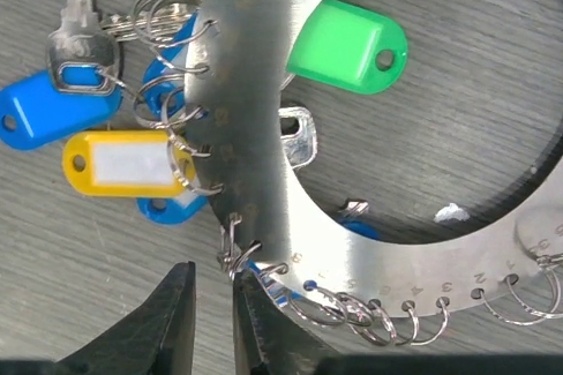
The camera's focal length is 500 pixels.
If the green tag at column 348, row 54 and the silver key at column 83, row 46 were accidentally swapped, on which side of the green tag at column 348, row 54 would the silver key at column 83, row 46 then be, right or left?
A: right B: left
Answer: A
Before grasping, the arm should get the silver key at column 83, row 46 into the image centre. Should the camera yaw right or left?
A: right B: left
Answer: B
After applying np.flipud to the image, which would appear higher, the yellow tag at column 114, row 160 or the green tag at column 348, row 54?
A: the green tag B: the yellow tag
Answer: B
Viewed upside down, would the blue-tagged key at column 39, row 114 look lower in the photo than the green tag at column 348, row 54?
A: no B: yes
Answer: A
